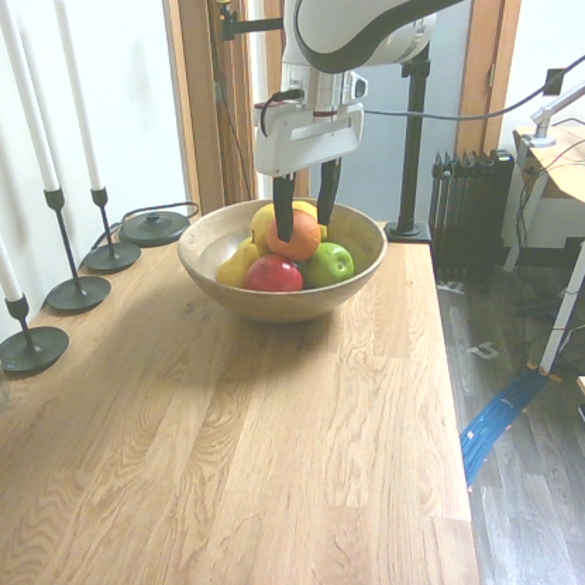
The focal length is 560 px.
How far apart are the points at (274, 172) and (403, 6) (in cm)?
23.5
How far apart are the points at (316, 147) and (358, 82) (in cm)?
10.0
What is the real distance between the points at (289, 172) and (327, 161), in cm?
9.8
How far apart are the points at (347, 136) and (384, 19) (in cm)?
26.4
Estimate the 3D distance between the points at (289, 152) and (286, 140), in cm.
1.8
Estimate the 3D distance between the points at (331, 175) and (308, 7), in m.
0.278
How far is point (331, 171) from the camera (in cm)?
77.5
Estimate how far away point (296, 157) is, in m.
0.689
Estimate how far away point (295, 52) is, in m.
0.660
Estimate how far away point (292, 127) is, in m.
0.669
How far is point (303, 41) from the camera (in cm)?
55.1
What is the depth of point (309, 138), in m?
0.699
